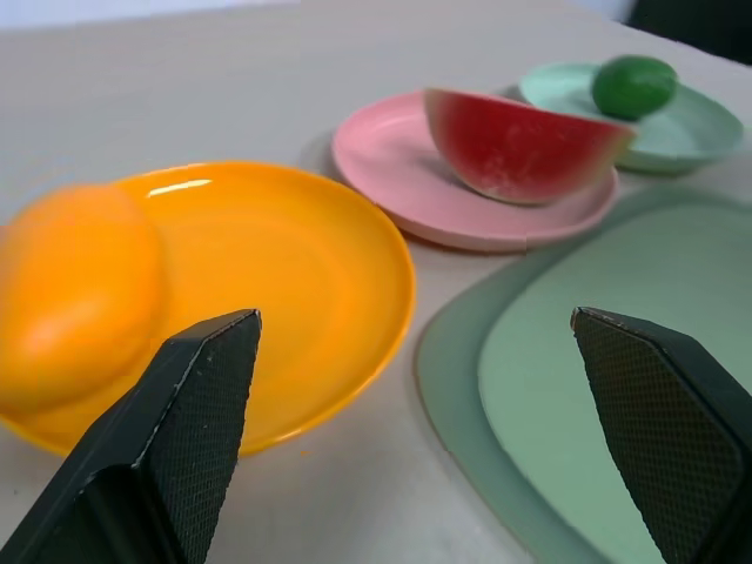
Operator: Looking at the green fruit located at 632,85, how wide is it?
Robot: 6.8 centimetres
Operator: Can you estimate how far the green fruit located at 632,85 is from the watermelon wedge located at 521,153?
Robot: 20.2 centimetres
